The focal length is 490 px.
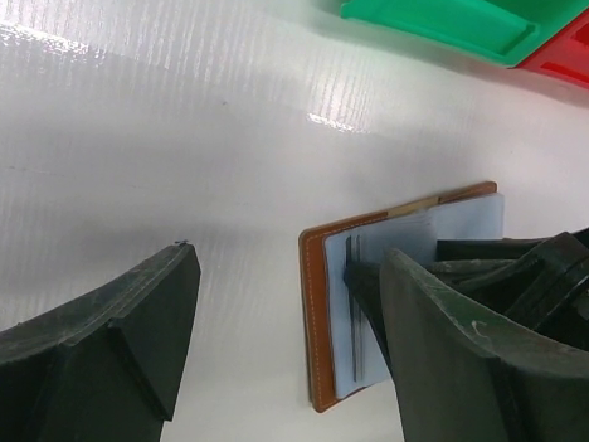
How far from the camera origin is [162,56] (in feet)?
0.623

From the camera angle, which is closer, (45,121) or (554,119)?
(45,121)

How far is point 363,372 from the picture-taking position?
28.5 centimetres

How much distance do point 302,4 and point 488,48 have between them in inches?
3.93

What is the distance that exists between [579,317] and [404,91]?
14.7cm

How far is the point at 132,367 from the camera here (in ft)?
0.317

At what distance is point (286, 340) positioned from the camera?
10.13 inches

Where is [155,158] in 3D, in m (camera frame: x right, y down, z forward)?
(-0.056, -0.025, 0.198)

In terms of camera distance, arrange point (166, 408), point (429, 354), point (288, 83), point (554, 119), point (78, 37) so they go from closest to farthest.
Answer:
point (429, 354) → point (166, 408) → point (78, 37) → point (288, 83) → point (554, 119)

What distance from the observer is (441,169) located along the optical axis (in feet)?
0.971

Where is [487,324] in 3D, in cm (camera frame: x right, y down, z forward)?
(3.4, 1.8, 8.7)

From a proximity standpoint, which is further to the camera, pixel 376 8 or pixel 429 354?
pixel 376 8

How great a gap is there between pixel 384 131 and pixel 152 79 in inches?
4.99

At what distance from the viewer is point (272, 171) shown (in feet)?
0.754

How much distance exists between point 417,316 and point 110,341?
0.058m

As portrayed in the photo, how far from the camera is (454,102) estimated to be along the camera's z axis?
11.39 inches

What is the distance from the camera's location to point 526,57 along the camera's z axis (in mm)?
259

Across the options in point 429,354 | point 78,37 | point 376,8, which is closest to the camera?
point 429,354

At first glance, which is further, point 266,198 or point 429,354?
point 266,198

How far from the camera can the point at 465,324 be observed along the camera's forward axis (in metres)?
0.086

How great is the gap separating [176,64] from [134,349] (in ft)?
0.431

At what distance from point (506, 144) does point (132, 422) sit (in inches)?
11.90

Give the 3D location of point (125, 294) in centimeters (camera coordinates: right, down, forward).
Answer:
(-3.4, 1.5, 10.1)
